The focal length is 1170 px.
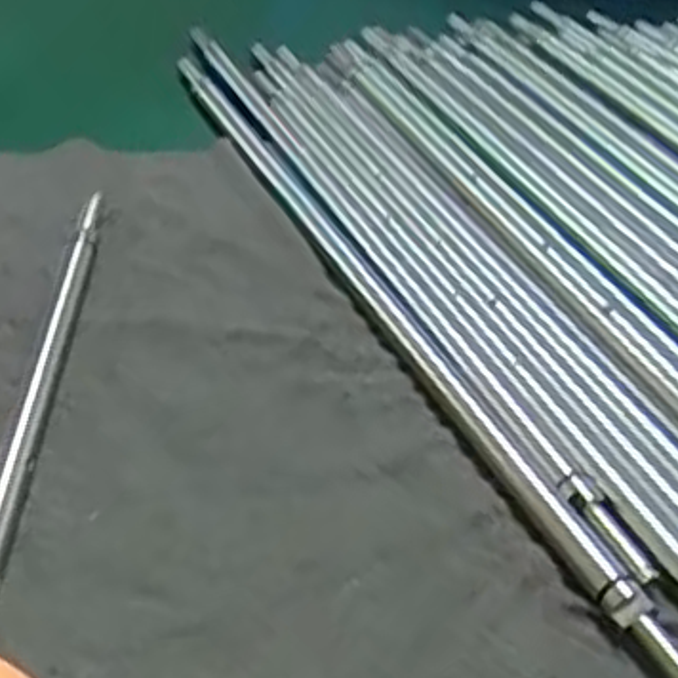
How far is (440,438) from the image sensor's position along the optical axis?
0.252 m

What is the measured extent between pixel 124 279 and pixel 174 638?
0.111 meters

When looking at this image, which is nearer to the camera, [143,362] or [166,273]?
[143,362]

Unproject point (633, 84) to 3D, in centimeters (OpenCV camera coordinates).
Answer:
(11.5, -9.9, 44.7)

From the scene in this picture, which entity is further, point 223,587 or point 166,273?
point 166,273

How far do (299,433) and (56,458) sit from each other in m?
0.049

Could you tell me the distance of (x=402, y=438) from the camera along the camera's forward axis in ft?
0.822

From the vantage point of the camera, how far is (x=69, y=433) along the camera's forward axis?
0.247m

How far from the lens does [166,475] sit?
237 millimetres

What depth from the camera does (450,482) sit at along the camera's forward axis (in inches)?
9.52

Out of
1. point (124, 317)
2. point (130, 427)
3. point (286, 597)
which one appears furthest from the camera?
point (124, 317)

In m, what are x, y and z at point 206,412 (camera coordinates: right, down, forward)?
(-0.028, 0.015, 0.253)

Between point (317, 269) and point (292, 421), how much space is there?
0.059 metres

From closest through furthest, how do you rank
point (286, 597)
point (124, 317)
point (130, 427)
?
1. point (286, 597)
2. point (130, 427)
3. point (124, 317)

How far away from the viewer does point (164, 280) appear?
29.1cm

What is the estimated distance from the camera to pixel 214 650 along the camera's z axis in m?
0.203

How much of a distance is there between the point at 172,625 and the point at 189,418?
0.055 metres

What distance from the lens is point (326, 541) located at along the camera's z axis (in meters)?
0.223

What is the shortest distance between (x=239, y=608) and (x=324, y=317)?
0.090 m

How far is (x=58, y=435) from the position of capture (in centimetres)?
24.5

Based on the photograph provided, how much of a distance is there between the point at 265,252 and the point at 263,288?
0.015m

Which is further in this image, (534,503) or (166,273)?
(166,273)

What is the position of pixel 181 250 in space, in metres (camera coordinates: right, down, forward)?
(-0.040, -0.023, 0.301)
